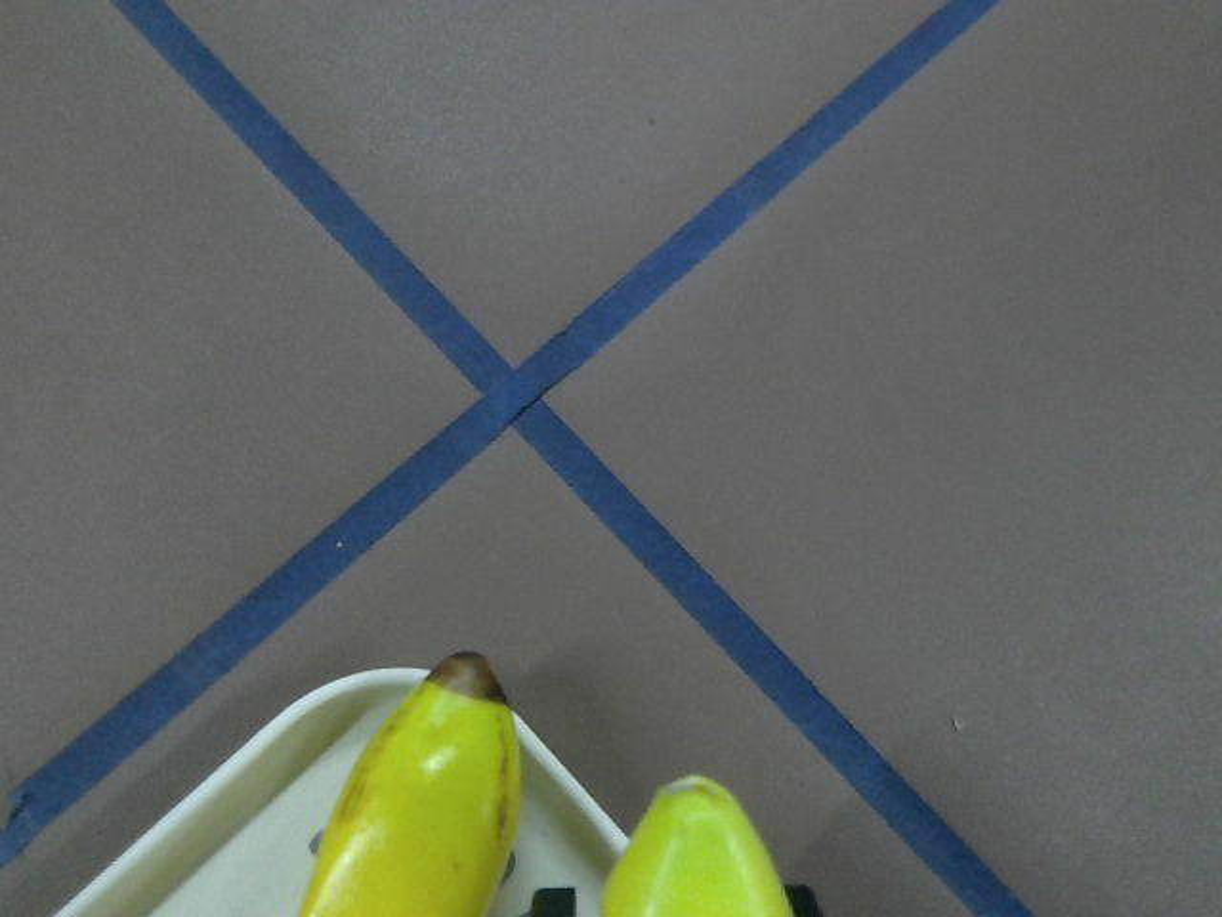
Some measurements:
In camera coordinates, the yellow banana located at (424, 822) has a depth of 5.9 inches.
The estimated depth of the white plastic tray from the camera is 7.1 inches.
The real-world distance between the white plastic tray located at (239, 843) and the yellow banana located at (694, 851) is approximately 4.0 inches.
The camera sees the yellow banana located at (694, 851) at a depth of 5.1 inches.
